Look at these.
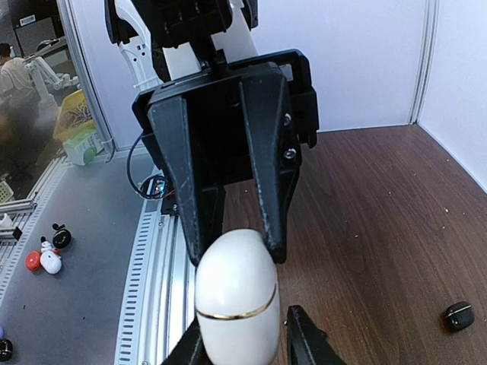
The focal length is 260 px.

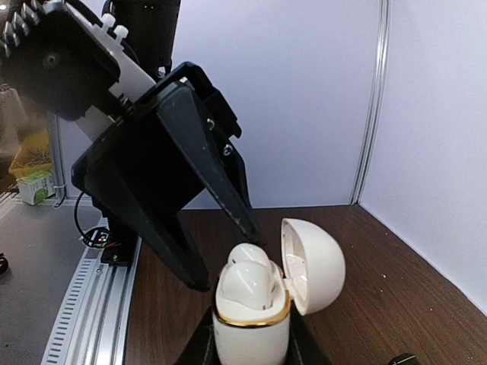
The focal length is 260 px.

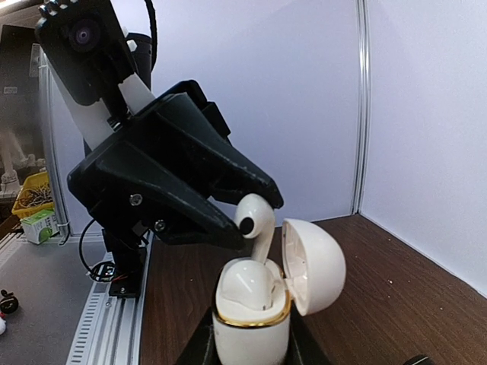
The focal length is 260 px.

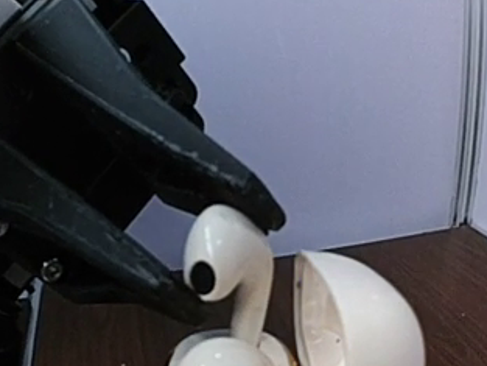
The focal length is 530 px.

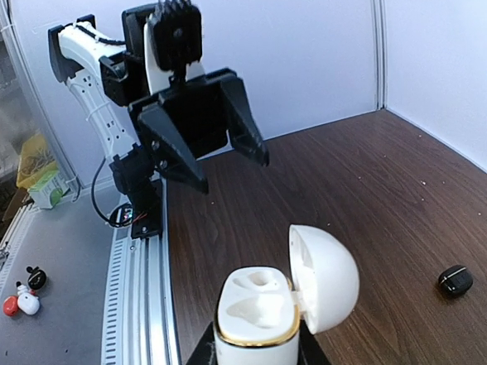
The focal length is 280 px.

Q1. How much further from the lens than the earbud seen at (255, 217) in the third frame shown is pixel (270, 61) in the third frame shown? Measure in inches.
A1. about 24.5 in

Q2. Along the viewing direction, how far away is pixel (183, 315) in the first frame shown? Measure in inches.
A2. about 13.7 in

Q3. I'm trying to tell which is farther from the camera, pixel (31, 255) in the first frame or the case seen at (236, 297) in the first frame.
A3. pixel (31, 255) in the first frame

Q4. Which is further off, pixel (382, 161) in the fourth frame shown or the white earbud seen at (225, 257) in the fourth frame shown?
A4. pixel (382, 161) in the fourth frame shown

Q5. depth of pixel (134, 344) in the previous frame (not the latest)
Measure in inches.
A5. about 22.5 in

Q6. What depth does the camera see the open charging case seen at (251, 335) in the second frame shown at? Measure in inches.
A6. about 2.3 in

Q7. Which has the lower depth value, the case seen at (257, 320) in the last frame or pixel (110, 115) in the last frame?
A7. the case seen at (257, 320) in the last frame

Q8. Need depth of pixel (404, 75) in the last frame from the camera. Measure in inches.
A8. about 27.6 in

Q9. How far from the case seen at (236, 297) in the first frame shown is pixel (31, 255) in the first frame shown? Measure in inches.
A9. about 23.7 in

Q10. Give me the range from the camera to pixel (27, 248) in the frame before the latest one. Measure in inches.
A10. about 5.2 in

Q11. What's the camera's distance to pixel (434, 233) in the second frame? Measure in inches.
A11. about 22.3 in

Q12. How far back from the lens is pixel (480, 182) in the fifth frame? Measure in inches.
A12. about 18.0 in

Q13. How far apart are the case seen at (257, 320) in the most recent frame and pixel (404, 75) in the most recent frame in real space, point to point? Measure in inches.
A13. about 34.3 in

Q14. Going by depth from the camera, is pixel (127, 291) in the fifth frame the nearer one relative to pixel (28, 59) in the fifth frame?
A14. yes

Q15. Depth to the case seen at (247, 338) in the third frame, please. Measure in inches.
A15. about 2.2 in

